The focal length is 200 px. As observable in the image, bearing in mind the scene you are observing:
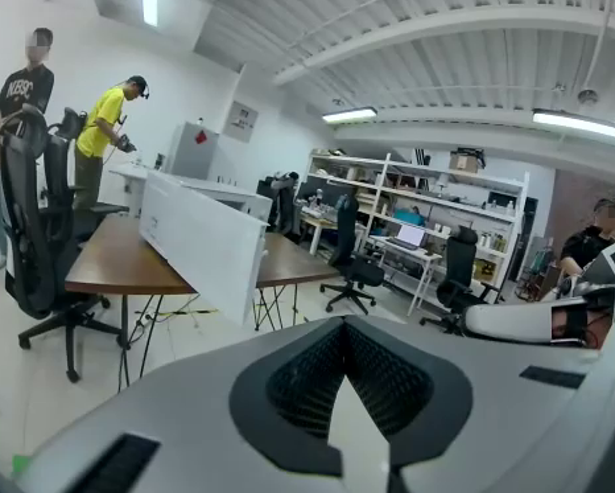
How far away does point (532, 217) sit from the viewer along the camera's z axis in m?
3.662

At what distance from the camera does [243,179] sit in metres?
3.365

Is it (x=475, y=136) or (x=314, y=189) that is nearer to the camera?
(x=475, y=136)

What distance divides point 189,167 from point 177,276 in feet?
8.211

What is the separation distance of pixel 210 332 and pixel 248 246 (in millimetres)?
1245

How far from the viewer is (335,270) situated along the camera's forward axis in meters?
0.989

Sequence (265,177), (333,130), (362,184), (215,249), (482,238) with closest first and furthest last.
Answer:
1. (215,249)
2. (482,238)
3. (362,184)
4. (265,177)
5. (333,130)

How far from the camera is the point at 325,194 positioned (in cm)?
329.4

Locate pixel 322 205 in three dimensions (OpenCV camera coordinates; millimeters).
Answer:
(238, -666, 3199)

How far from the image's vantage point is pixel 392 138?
3.256 meters

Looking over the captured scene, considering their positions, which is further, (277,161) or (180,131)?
(277,161)

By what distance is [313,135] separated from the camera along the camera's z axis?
3972 millimetres

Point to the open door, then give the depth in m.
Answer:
(202, 239), 0.488 m

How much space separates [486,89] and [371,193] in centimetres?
233.6

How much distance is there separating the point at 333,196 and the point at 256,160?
1.530m

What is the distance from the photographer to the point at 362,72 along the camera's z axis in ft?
6.738

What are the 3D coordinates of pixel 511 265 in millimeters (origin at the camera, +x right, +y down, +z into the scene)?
(3746, 521, 2594)

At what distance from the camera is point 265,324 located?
1.595 meters
